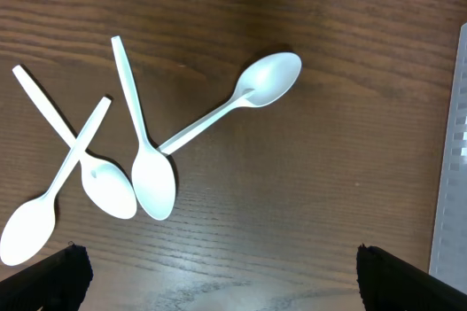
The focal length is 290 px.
How far from the tips of my gripper is the white utensil located at [27, 230]? Tell me briefly. roughly 23.5 cm
